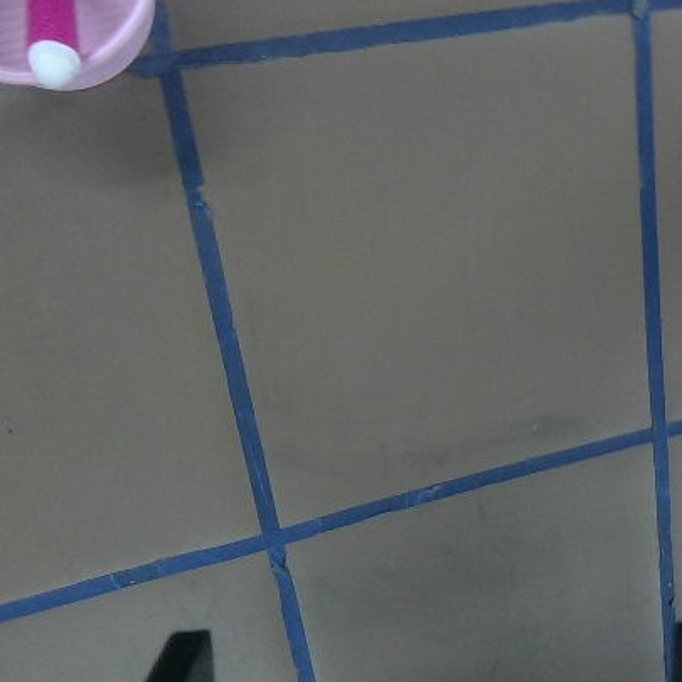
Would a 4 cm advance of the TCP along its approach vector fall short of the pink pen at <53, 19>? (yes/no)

yes

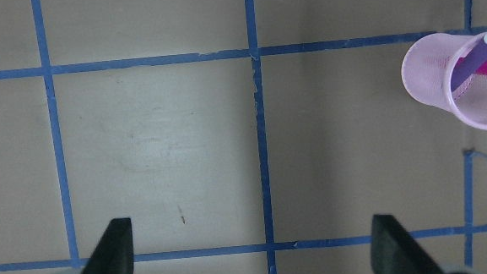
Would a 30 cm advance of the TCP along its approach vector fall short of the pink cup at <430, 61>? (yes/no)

no

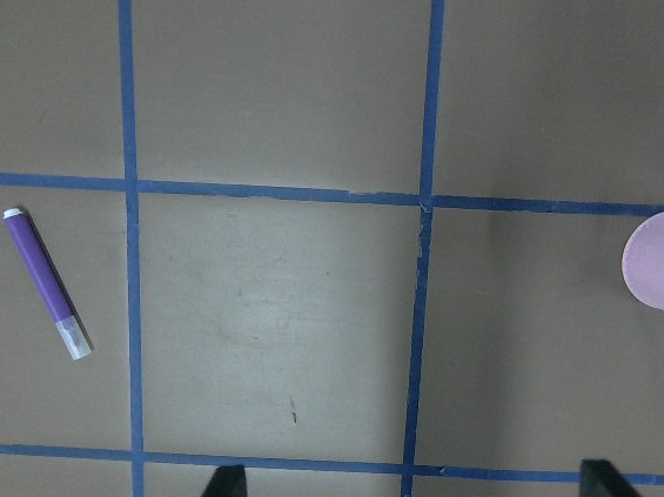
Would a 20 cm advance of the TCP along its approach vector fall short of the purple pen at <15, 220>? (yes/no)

yes

